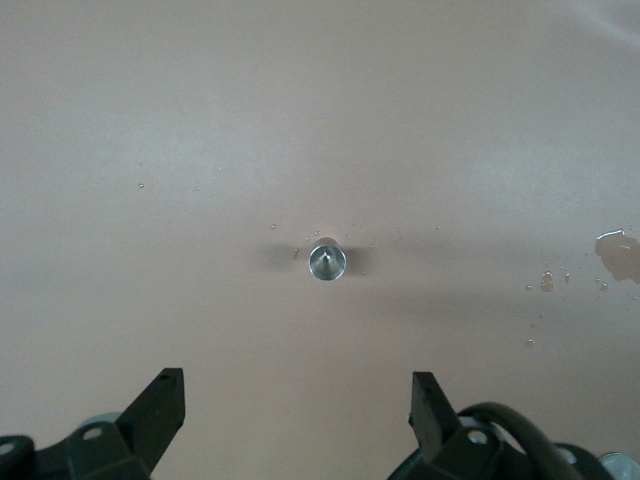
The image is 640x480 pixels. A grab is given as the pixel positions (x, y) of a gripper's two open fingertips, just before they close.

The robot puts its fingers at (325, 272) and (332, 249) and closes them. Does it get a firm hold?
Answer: No

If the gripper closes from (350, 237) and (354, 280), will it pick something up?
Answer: No

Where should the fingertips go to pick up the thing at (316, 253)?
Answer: [[304, 260], [350, 259]]

